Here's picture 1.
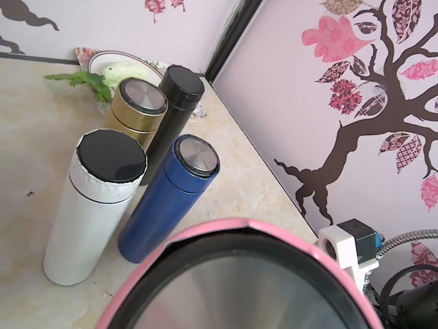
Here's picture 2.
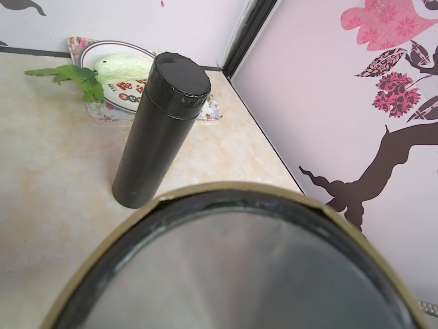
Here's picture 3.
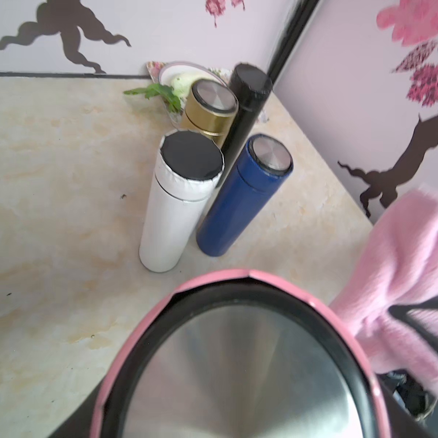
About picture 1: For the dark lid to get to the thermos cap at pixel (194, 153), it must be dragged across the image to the right.
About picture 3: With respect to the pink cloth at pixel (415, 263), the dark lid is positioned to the left in the frame.
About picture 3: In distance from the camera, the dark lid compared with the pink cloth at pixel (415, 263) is farther.
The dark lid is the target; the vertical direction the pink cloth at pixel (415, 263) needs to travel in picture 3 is up.
